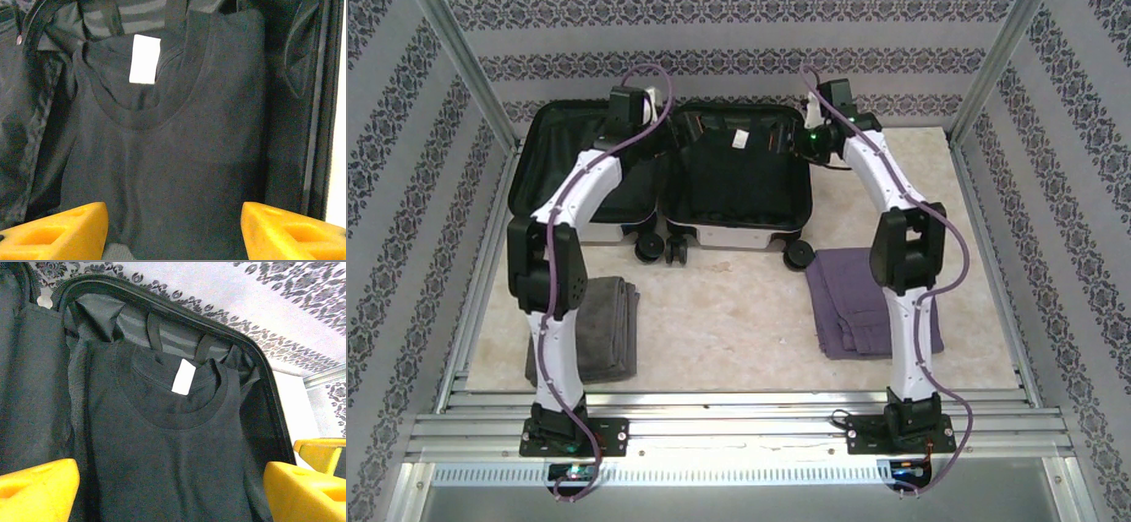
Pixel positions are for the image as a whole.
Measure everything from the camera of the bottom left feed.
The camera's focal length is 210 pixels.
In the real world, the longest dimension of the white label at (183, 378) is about 0.047 m.
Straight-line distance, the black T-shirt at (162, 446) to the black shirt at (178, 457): 0.026 m.
